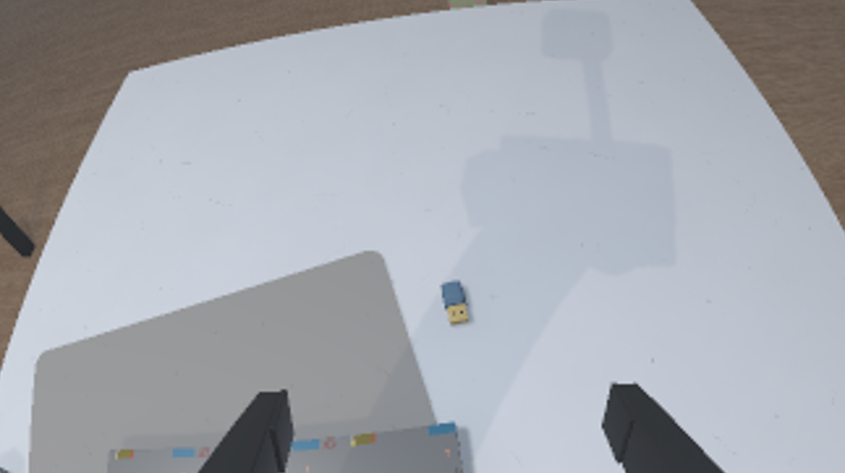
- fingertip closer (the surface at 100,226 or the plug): The plug.
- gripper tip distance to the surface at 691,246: 29 cm.
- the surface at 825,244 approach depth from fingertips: 20 cm.
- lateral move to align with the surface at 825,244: 31 cm right.
